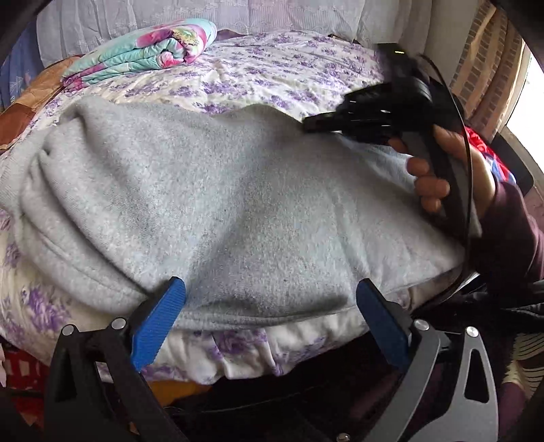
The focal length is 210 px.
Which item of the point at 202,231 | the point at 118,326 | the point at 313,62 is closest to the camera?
the point at 118,326

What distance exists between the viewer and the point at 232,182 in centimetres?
14.4

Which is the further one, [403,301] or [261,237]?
[403,301]

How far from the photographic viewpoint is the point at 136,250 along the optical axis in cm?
9.4

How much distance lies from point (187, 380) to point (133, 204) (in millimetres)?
127

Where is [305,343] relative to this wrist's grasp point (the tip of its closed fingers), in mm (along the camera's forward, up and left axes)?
(2, -52, -26)

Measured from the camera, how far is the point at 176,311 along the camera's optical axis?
9.1 centimetres

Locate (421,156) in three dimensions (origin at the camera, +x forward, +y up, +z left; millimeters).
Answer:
(139, 58, -130)

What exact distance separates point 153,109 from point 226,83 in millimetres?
248

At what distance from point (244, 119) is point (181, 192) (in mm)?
104

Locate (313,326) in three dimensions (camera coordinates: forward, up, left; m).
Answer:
(0.132, -0.072, -0.030)

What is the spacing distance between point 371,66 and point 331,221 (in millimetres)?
908

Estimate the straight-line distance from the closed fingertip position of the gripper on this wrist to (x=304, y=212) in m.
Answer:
0.050

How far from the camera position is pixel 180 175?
0.409ft

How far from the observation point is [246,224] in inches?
5.15

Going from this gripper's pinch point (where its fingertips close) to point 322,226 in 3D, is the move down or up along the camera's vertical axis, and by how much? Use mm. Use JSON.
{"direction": "up", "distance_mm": 33}

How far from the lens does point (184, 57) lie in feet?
1.202

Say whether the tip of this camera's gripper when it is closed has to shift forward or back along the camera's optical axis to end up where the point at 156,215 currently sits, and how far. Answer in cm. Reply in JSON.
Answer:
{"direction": "back", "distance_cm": 2.5}

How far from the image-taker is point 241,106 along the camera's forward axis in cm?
27.1

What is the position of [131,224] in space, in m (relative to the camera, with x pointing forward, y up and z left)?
(0.095, -0.001, 0.075)

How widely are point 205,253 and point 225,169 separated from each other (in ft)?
0.208

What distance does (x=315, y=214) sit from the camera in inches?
5.66

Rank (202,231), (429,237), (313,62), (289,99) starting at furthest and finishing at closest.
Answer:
1. (313,62)
2. (289,99)
3. (429,237)
4. (202,231)

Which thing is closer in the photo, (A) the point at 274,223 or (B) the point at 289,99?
(A) the point at 274,223

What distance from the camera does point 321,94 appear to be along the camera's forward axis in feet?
1.175

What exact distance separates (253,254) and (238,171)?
0.215 ft

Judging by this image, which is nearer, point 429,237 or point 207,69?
point 429,237
